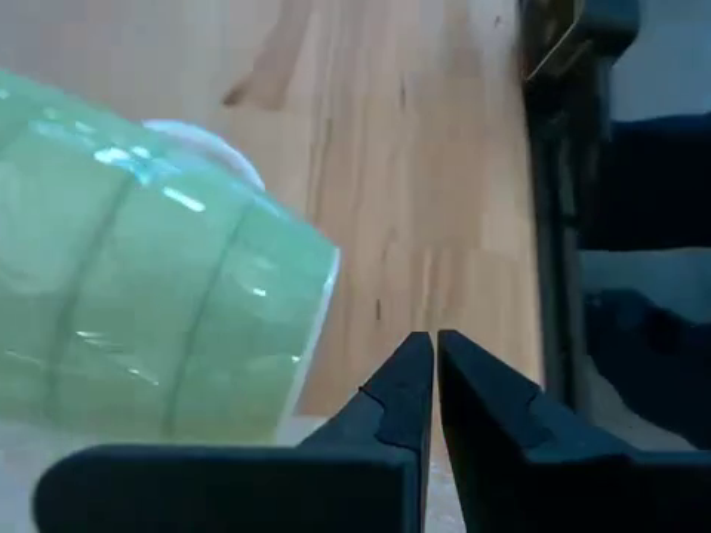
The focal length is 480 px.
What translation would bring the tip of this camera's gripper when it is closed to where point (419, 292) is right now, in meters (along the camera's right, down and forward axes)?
(0.012, -0.009, 0.090)

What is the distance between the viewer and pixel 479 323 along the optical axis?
19.8 cm

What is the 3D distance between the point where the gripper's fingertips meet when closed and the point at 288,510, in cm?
7.6

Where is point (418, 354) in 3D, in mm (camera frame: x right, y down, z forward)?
(12, 16, 87)

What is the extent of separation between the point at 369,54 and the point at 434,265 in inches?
4.15

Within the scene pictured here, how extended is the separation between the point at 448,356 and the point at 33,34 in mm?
226

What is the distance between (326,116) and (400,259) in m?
0.07

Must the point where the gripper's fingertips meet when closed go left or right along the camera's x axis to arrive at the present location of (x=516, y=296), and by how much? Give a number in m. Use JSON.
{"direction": "right", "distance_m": 0.054}

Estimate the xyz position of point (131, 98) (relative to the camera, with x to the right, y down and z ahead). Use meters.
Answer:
(-0.095, -0.071, 0.207)

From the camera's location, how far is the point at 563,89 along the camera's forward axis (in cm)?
21.2

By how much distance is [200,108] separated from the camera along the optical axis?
209 mm

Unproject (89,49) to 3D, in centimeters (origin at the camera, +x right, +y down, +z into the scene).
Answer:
(-11.4, -9.3, 21.0)

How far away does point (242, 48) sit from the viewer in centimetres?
21.8

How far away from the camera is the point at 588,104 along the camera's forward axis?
0.651 feet

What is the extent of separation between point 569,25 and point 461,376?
17.6cm

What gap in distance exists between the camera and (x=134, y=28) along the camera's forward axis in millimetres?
215

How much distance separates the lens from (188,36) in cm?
21.7

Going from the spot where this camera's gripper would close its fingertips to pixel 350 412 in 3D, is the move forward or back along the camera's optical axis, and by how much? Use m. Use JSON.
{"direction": "back", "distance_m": 0.043}

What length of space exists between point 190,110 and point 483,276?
0.14 m

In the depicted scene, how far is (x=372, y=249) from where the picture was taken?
0.661 ft

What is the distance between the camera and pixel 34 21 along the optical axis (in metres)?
0.21
